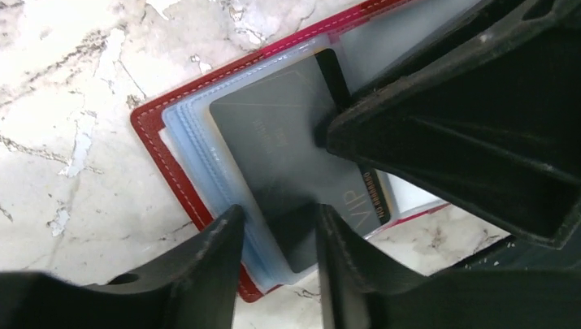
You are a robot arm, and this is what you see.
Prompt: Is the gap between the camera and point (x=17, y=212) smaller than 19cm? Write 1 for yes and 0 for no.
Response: 1

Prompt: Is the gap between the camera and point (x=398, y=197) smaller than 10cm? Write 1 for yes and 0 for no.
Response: 0

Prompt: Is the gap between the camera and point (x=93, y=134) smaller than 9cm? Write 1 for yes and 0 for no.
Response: 0

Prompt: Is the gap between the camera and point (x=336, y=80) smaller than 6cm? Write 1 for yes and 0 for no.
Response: 0

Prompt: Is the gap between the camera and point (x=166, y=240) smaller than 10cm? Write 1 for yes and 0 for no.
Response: 0

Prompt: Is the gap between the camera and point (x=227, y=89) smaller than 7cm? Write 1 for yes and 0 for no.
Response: 0

